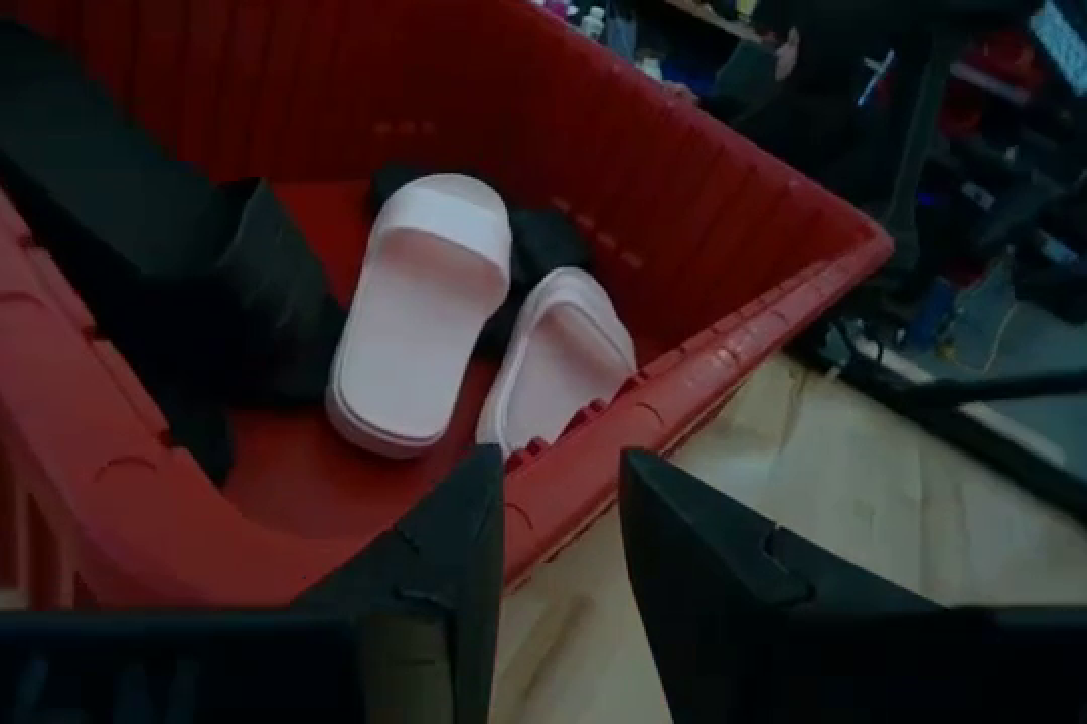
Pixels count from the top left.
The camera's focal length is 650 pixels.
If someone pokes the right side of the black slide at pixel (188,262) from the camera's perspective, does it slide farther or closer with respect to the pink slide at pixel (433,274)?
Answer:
farther
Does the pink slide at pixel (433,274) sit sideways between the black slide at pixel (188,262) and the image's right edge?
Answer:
yes
